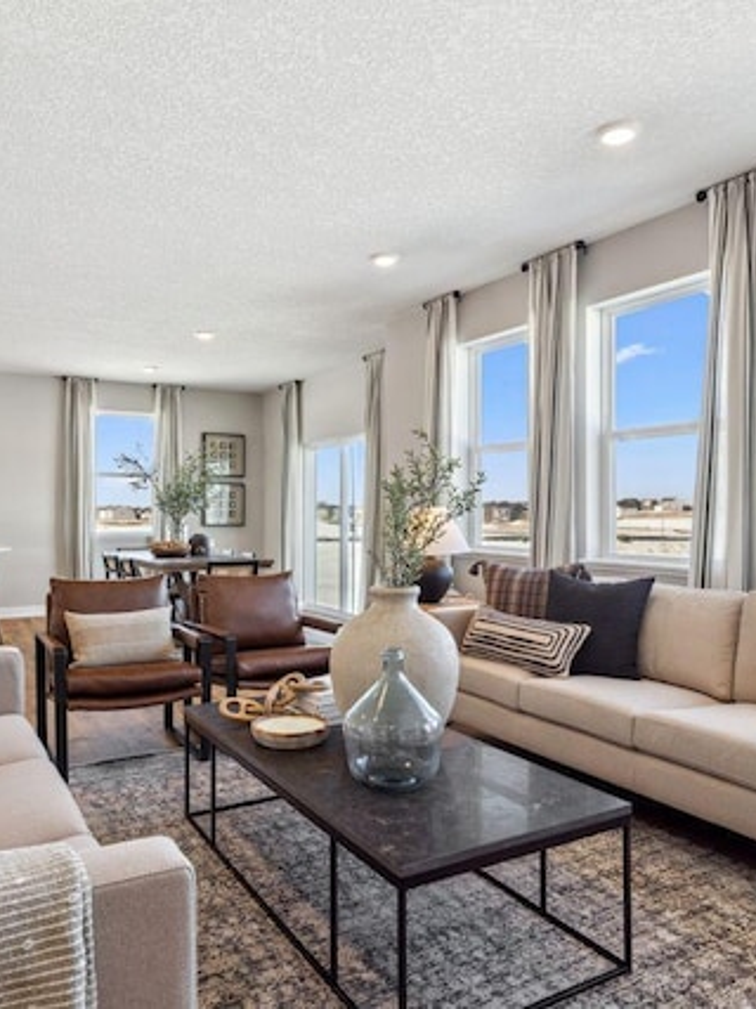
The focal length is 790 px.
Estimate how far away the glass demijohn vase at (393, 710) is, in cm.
216.2
